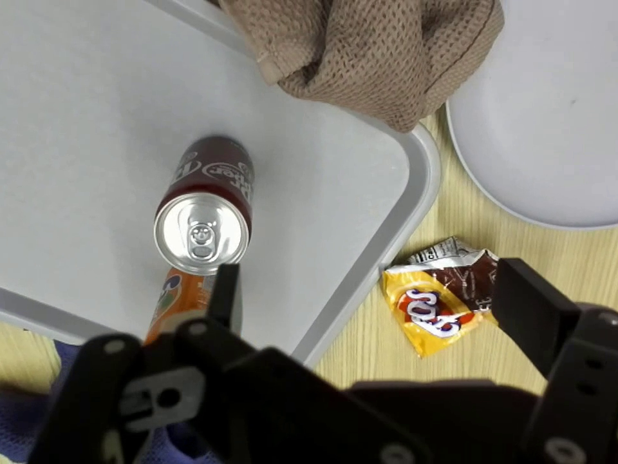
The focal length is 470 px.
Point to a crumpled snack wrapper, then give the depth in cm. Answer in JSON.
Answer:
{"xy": [436, 299], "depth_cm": 40.0}

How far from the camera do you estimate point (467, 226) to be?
1.325 feet

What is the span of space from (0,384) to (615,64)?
0.587 meters

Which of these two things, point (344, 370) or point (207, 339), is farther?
point (344, 370)

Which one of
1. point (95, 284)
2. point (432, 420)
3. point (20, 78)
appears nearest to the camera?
point (432, 420)

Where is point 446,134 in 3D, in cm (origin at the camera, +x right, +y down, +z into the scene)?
(10.4, -7.4, 36.4)

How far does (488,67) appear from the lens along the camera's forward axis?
0.340 metres

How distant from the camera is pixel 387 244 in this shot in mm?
386

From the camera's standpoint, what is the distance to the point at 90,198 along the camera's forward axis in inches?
14.07

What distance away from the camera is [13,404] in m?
0.418

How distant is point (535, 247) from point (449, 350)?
12.6 cm

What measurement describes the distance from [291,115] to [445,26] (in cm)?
11.7

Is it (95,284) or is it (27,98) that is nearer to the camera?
(27,98)

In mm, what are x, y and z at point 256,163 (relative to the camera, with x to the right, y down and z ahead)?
(-40, -53, 357)

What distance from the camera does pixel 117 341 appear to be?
104mm

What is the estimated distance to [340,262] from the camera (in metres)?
0.405

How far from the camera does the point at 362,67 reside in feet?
0.833

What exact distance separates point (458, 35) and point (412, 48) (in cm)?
4.8
